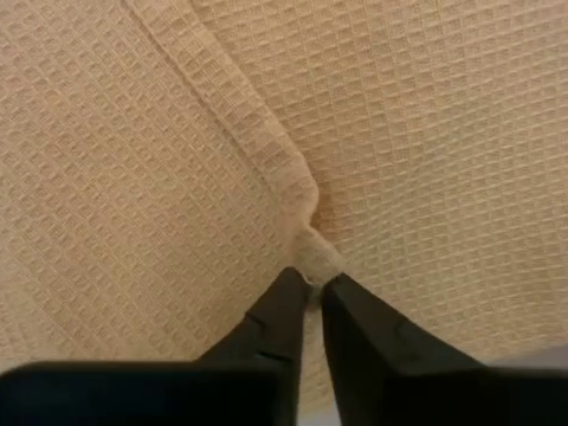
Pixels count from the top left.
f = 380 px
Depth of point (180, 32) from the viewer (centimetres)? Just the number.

9.8

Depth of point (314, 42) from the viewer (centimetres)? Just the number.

10.0

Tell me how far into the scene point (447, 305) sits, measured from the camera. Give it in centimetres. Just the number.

11.4

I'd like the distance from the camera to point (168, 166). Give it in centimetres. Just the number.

10.5

